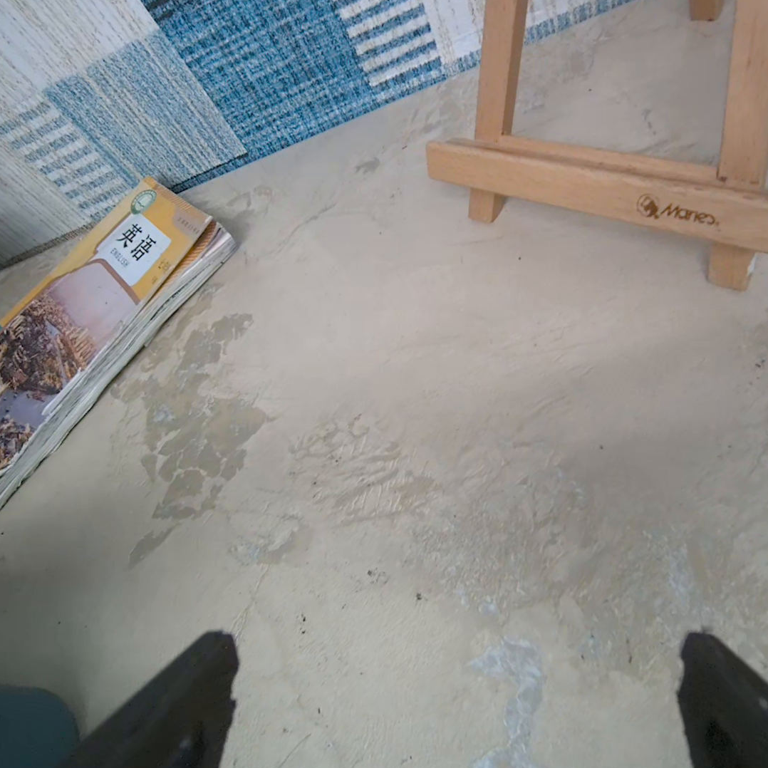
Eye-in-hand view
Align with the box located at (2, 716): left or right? Pretty sure it's left.
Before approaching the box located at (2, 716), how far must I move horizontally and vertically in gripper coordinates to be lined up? You'd move 21.7 cm left and 14.3 cm down.
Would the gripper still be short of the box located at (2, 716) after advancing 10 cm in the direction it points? no
